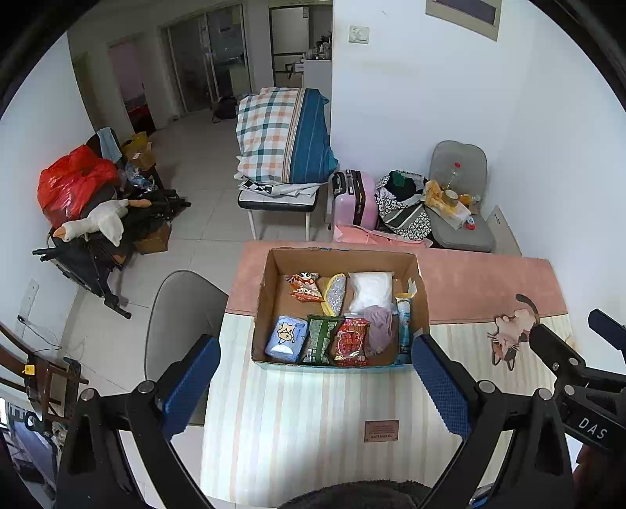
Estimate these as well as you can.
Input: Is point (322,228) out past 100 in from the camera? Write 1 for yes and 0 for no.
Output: 0
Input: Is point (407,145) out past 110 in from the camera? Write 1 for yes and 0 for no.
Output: 0
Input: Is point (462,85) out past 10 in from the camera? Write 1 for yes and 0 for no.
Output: 1
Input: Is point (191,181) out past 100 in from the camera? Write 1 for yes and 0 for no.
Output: 0
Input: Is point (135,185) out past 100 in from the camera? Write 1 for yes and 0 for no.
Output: 0
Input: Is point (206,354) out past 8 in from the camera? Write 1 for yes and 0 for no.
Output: 0
